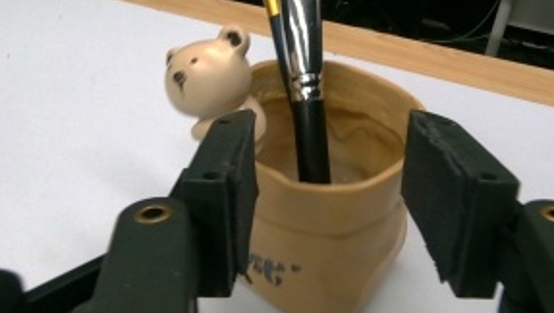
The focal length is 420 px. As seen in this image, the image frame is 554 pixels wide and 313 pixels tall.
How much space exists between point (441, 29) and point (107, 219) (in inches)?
74.05

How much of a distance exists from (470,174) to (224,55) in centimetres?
7.9

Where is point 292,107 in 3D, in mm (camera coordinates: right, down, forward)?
(6, -18, 151)

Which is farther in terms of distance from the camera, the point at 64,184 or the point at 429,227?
the point at 64,184

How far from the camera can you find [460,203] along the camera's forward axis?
0.235 feet

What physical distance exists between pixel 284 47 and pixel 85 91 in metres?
0.21

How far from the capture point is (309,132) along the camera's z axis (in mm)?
148

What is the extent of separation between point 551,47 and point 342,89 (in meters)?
1.96

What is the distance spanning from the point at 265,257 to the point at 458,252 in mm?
80

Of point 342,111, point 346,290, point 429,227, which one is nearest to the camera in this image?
point 429,227

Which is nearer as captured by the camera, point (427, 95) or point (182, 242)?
point (182, 242)

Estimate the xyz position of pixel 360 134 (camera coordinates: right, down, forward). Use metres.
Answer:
(0.035, -0.009, 0.173)

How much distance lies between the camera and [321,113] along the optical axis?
0.15 m

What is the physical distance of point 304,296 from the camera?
5.83 inches

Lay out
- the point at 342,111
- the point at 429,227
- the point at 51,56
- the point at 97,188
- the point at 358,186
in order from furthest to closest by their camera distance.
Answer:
the point at 51,56
the point at 97,188
the point at 342,111
the point at 358,186
the point at 429,227

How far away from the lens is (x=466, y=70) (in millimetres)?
342

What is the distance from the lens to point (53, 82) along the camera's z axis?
0.32 metres

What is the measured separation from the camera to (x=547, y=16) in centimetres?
132.4

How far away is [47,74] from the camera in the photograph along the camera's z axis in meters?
0.33

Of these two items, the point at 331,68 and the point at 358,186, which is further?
the point at 331,68

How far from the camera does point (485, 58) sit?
360 millimetres

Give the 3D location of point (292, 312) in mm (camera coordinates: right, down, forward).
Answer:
(6, 57, 159)

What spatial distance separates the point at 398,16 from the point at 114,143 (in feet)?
5.29
